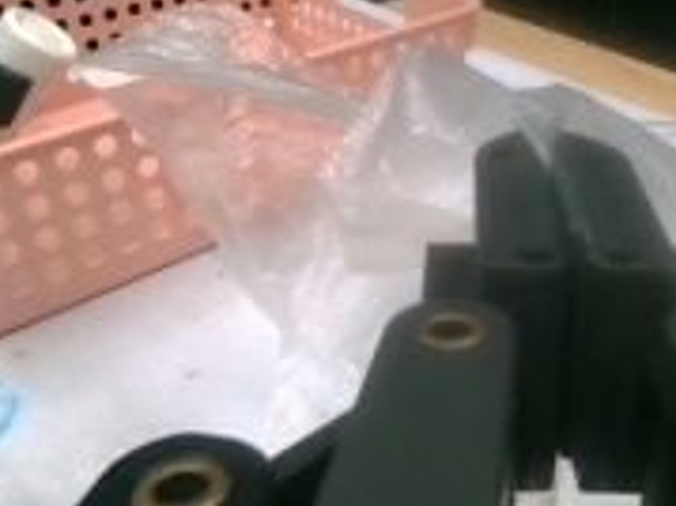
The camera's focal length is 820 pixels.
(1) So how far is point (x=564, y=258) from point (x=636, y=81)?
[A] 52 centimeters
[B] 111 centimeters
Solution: A
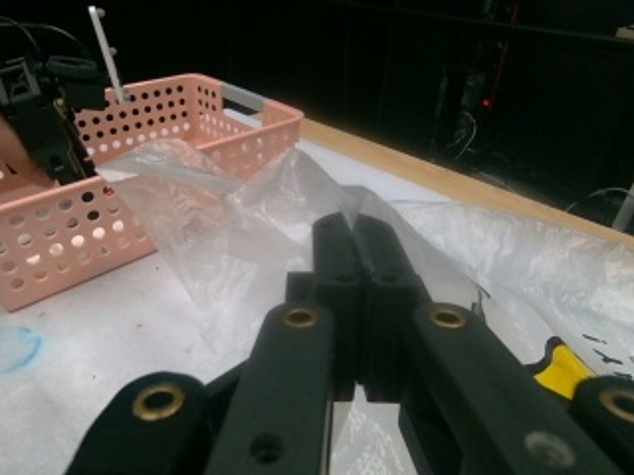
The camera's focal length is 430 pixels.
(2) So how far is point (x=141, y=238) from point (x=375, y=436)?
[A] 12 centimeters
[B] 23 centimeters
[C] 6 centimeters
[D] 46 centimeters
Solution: B
